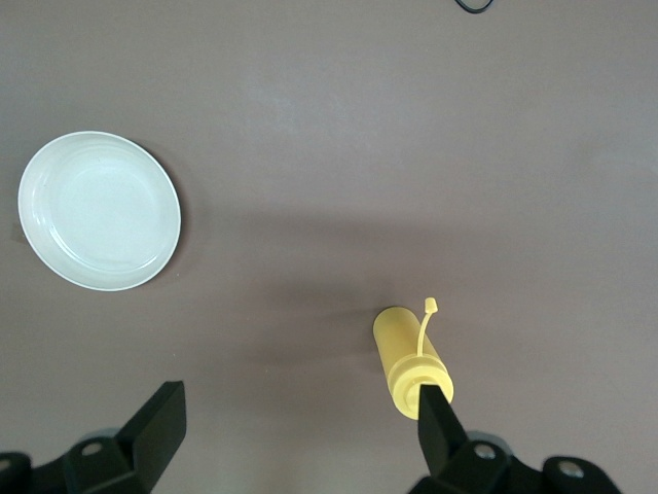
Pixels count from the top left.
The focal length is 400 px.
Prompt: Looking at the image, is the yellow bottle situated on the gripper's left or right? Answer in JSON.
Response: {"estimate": "right"}

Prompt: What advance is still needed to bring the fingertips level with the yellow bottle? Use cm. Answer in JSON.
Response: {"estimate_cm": 21.5}

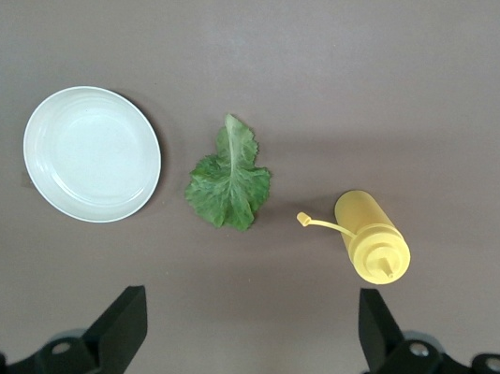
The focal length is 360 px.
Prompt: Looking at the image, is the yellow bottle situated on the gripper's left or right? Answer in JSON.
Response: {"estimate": "right"}

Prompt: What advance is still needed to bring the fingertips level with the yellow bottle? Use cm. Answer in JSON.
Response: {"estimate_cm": 21.3}

